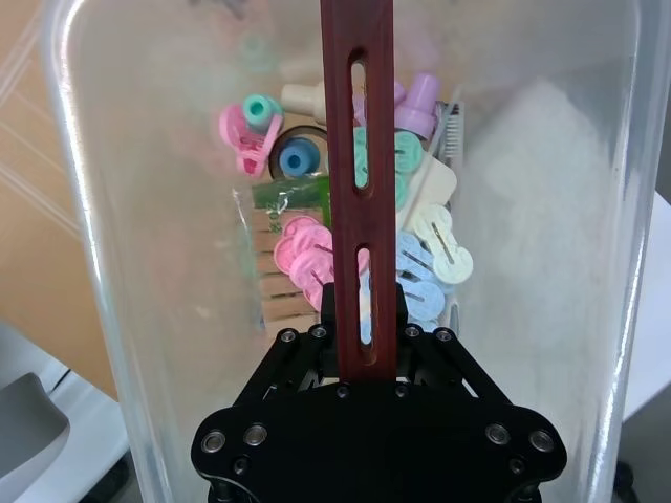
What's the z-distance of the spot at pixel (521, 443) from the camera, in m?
0.105
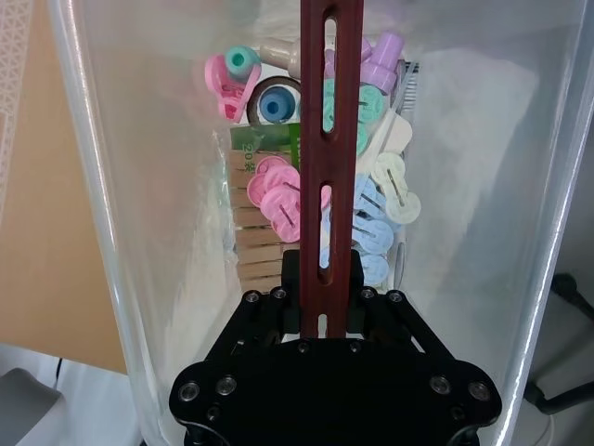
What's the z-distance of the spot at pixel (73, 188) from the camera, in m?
0.444
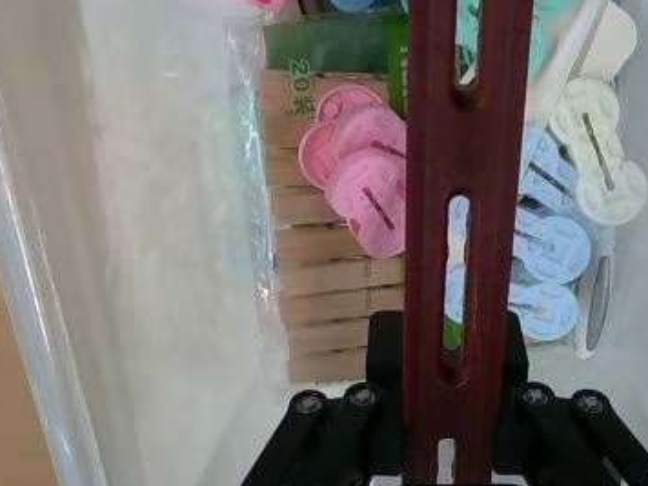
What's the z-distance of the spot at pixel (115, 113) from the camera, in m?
0.301
